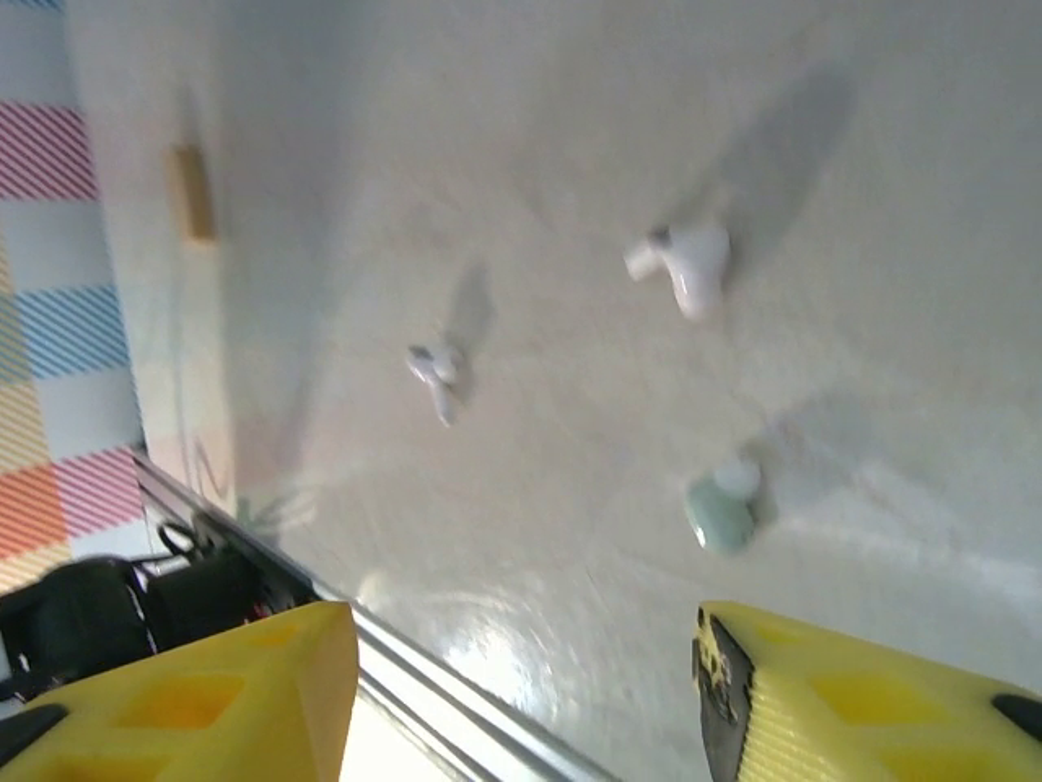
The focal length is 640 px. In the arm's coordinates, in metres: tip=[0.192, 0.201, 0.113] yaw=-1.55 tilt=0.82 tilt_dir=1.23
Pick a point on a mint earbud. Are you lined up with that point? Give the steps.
Mint earbud: at (720, 514)
Where the gripper would land if lowered vertically: (804, 472)
Gap right in the image ≈ -0.021 m
Gap up in the image ≈ -0.017 m
Image right, in the arm's axes = (cos(yaw), sin(yaw)) = (cos(-1.55), sin(-1.55)) = (0.021, -1.000)
Image up, in the arm's axes = (-sin(yaw), cos(yaw)) = (1.000, 0.021)
Move = gap right * image right + gap up * image up = -0.021 * (0.021, -1.000) + (-0.017) * (1.000, 0.021) = (-0.017, 0.021) m
Target = tip + move = (0.192, 0.201) + (-0.017, 0.021) = (0.175, 0.222) m
Distance to move = sqrt((-0.017)^2 + 0.021^2) = 0.027 m
Lined up (within 0.02 m)? 0.027 >= 0.02, so no
